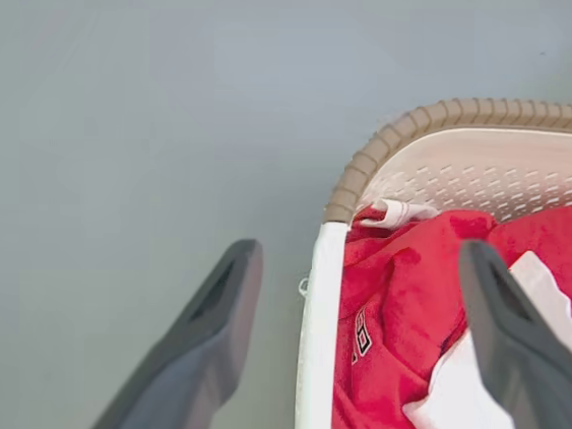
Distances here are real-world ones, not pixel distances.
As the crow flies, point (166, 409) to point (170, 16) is 30.2 cm.
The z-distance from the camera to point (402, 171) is 22.3 cm.
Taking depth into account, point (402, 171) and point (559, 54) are 24.8 cm apart.
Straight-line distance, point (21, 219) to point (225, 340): 24.2 cm.
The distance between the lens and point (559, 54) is 37.5 cm.
